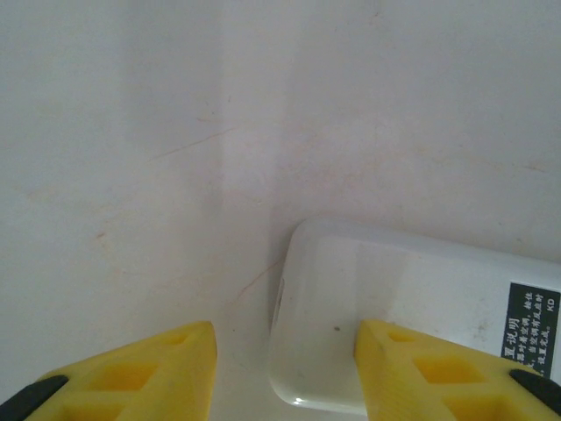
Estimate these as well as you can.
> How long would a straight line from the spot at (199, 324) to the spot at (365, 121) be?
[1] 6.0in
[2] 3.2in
[2]
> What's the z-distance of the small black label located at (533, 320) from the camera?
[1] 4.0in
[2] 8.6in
[1]
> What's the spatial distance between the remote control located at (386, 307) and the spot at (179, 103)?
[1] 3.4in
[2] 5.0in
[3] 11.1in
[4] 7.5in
[1]
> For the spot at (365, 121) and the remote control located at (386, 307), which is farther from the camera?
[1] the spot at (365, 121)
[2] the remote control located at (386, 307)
[1]
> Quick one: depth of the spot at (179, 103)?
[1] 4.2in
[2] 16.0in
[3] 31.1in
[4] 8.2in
[1]
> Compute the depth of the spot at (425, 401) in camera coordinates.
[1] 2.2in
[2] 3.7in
[1]
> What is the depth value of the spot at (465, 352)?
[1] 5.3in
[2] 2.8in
[2]
